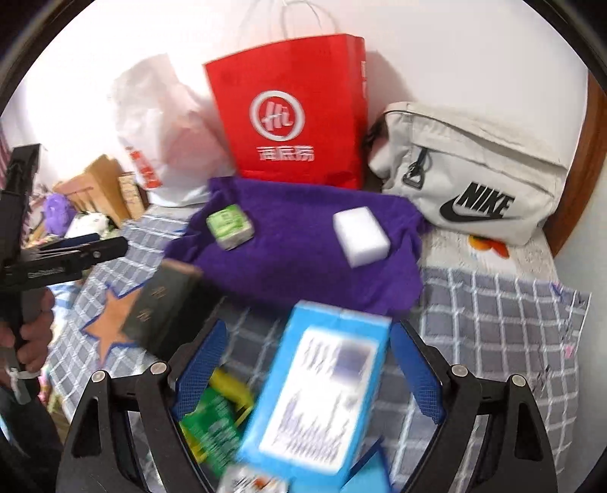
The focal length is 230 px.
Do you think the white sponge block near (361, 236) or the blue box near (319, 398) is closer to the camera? the blue box
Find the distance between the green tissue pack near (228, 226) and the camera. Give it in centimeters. 34 cm
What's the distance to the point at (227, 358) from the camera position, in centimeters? 24 cm
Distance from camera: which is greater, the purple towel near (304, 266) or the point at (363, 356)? the purple towel near (304, 266)
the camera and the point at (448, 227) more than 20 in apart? no
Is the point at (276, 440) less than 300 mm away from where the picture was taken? yes
